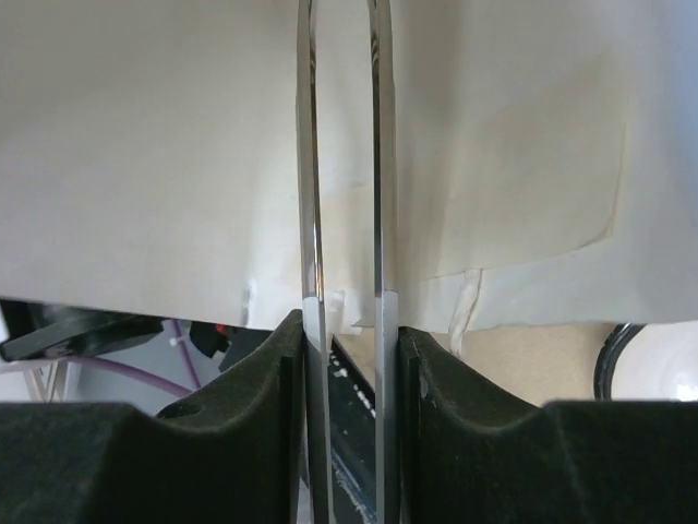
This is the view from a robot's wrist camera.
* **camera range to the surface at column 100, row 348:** 29.0 centimeters
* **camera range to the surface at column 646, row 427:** 3.3 centimeters
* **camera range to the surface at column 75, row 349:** 28.3 centimeters
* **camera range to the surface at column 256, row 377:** 9.1 centimeters
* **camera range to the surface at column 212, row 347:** 43.4 centimeters
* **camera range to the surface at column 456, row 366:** 9.6 centimeters
